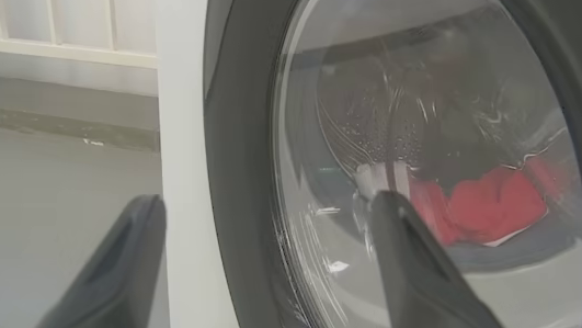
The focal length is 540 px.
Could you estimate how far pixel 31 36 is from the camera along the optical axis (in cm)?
160.9

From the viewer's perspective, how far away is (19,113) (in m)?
1.623

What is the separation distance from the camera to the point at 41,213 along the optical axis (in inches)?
48.55

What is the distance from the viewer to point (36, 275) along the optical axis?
3.339 feet

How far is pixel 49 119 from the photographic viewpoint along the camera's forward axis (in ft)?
5.264

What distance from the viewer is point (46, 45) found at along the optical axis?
1600mm

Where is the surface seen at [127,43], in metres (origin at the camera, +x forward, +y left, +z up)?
(1.556, 0.483, 0.356)

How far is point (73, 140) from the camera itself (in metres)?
1.622

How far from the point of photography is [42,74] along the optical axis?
5.785ft

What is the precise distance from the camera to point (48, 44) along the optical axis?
1.596 meters
